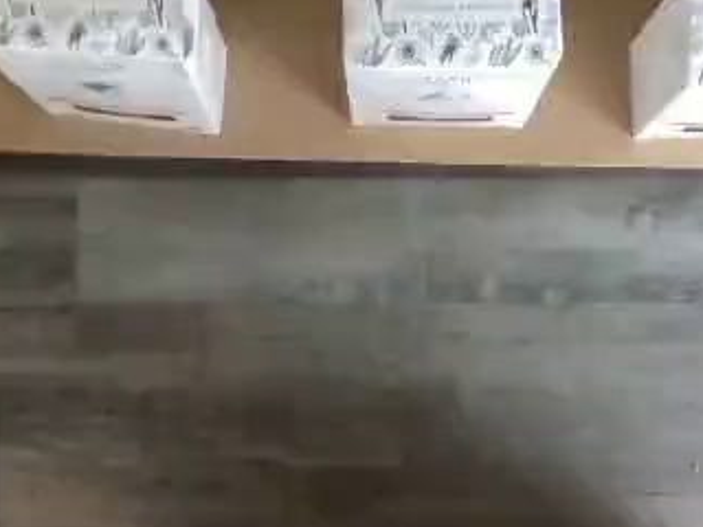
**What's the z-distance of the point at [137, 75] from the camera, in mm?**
784 mm

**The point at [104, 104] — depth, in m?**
0.873 m

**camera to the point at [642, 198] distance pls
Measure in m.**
0.993 m

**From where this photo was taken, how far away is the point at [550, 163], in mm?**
924 mm

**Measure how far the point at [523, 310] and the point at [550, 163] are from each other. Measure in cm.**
12.2 cm

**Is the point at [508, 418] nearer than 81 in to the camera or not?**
Yes

